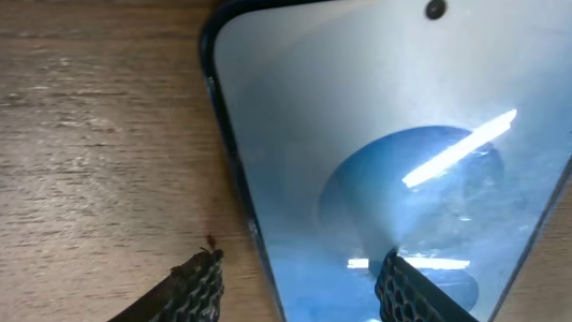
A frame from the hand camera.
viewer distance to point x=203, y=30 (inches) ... 2.4
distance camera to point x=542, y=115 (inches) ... 2.7
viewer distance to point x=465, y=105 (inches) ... 2.5
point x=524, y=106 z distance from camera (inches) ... 2.6
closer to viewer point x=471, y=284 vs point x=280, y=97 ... point x=280, y=97
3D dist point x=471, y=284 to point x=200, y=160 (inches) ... 3.6
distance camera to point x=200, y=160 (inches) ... 3.1
